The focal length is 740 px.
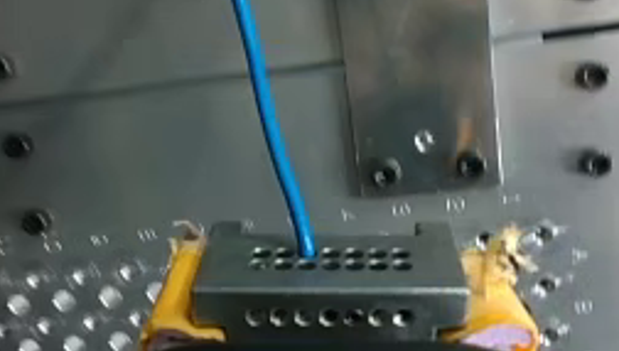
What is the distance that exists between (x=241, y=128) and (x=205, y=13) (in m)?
0.04

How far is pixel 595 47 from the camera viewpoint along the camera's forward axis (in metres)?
0.27

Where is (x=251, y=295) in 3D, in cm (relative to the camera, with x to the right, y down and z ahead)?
(-0.9, 1.8, 11.0)

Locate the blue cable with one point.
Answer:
(256, 79)

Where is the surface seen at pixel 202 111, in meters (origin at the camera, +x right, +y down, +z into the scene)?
(-0.040, -0.024, 0.281)

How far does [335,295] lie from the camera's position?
0.358 ft

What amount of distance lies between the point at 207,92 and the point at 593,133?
0.14 metres

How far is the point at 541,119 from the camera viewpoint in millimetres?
277

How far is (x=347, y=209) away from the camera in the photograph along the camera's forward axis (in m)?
0.28

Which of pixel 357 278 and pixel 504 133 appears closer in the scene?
pixel 357 278

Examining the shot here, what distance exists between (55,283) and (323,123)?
12.9cm

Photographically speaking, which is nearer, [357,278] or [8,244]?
[357,278]

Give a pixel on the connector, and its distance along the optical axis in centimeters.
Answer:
(325, 273), 11.3 centimeters

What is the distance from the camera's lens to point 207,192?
286 mm

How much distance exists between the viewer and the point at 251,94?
0.911ft

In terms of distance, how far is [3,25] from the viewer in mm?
288

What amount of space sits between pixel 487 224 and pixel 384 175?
0.155 ft

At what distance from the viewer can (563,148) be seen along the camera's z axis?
27.8 centimetres
